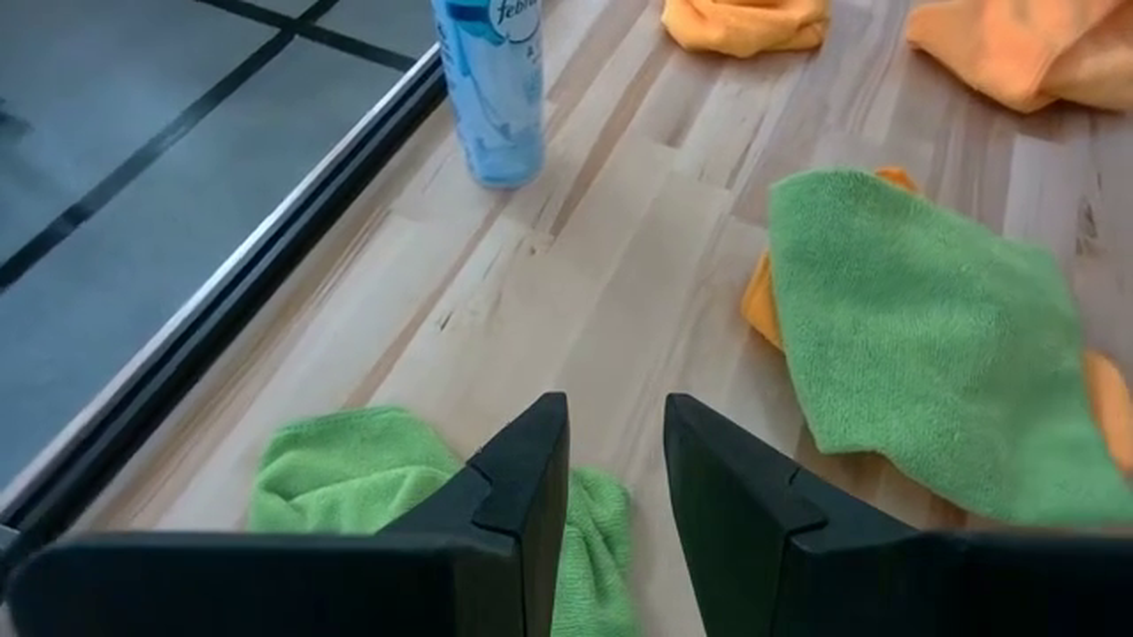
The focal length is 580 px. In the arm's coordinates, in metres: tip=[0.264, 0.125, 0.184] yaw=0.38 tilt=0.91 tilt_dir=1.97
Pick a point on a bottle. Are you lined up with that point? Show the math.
Bottle: pixel (489, 29)
Spot straight below the gripper: (605, 573)
Offset right in the image ≈ -0.054 m
Offset up in the image ≈ 0.245 m
Image right, in the arm's axes = (cos(yaw), sin(yaw)) = (cos(0.38), sin(0.38)) = (0.929, 0.371)
Image up, in the arm's axes = (-sin(yaw), cos(yaw)) = (-0.371, 0.929)
Move = offset right · image right + offset up · image up = -0.054 · (0.929, 0.371) + 0.245 · (-0.371, 0.929) = (-0.141, 0.208) m
Goal = tip + move = (0.264, 0.125) + (-0.141, 0.208) = (0.123, 0.333) m
Distance to move = √((-0.141)² + 0.208²) = 0.251 m
Lined up (within 0.02 m)? 0.251 ≥ 0.02, so no
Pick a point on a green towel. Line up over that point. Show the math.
Green towel: pixel (930, 326)
Spot straight below the gripper: (605, 573)
Offset right in the image ≈ 0.166 m
Offset up in the image ≈ 0.108 m
Image right, in the arm's axes = (cos(yaw), sin(yaw)) = (cos(0.38), sin(0.38)) = (0.929, 0.371)
Image up, in the arm's axes = (-sin(yaw), cos(yaw)) = (-0.371, 0.929)
Move = offset right · image right + offset up · image up = 0.166 · (0.929, 0.371) + 0.108 · (-0.371, 0.929) = (0.114, 0.162) m
Goal = tip + move = (0.264, 0.125) + (0.114, 0.162) = (0.378, 0.287) m
Distance to move = √(0.114² + 0.162²) = 0.198 m
Lined up before moving (within 0.02 m)? 0.198 ≥ 0.02, so no
